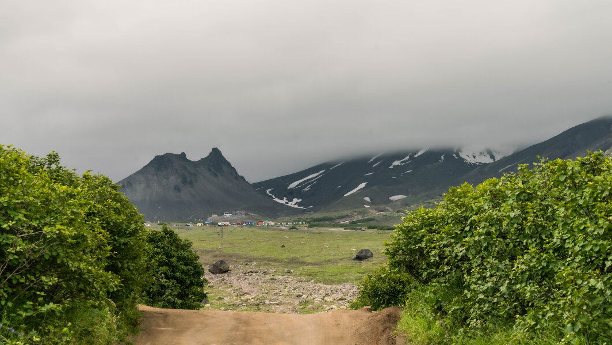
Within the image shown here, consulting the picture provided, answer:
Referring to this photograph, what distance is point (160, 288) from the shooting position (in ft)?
115

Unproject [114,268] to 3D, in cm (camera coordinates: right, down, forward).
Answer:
(-820, 408, 1769)

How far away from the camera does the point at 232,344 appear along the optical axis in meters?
16.3

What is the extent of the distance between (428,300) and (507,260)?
16.8ft

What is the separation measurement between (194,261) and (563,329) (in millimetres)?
35717

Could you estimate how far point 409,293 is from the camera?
69.0 ft

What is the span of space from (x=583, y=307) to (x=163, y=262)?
34.4 metres

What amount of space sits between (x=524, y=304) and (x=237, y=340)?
10.9 meters

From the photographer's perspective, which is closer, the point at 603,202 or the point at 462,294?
the point at 603,202

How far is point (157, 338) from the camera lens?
16718 millimetres

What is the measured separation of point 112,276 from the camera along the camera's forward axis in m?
14.0

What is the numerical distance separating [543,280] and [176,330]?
48.0ft

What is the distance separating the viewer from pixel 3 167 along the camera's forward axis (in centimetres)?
1098

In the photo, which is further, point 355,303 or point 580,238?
point 355,303

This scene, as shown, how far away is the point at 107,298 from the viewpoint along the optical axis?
15.8 m

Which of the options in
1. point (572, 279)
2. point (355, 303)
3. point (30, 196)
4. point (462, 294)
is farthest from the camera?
point (355, 303)

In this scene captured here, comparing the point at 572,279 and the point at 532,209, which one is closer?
the point at 572,279

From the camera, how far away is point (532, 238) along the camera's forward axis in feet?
40.9

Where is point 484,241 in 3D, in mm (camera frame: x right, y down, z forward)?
(5804, 2240, 13324)

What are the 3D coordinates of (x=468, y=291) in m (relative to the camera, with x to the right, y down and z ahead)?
(5.94, 4.33, 15.02)

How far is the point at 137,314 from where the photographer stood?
18193mm

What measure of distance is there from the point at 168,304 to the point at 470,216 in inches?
1103

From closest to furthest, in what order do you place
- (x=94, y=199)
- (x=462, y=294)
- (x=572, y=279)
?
(x=572, y=279), (x=462, y=294), (x=94, y=199)
